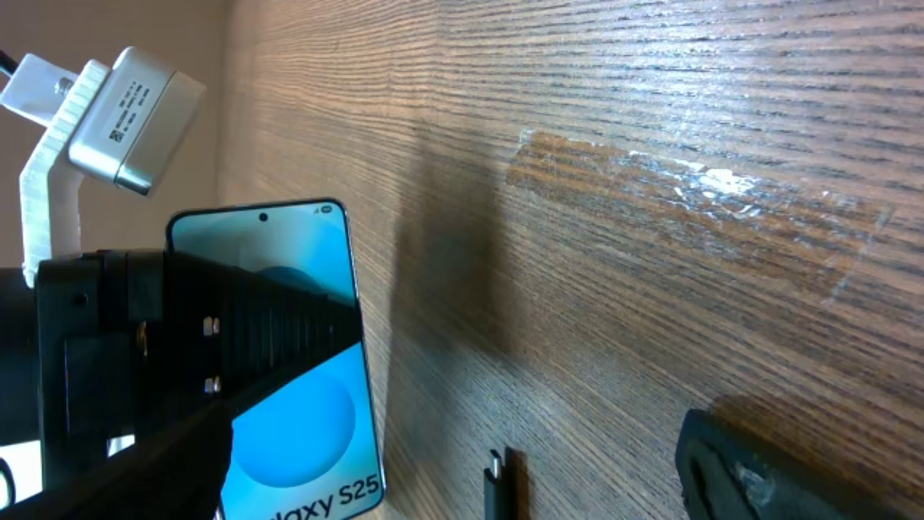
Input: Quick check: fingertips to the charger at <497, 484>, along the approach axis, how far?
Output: about 3 centimeters
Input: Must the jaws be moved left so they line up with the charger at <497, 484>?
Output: no
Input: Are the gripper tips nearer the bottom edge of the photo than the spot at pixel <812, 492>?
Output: no
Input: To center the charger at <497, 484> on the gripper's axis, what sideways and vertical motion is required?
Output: 1 centimeter to the right / 5 centimeters down
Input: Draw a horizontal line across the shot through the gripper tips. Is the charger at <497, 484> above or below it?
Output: below
